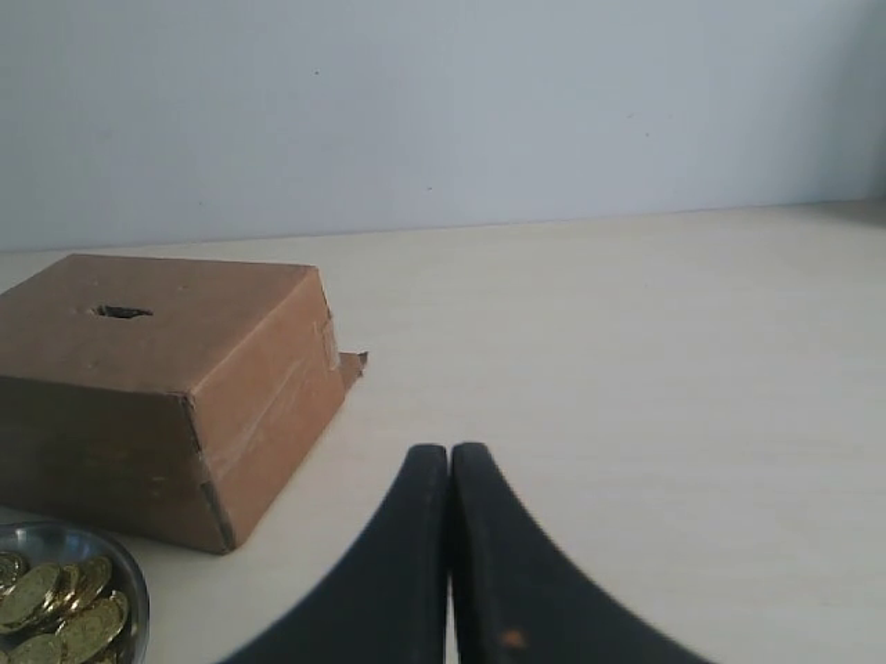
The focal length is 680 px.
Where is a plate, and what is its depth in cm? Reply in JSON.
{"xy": [125, 574], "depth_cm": 33.9}
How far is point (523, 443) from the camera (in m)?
0.409
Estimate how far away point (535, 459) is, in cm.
39.7
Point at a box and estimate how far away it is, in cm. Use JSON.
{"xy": [166, 394], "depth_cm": 31.3}
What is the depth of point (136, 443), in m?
0.336
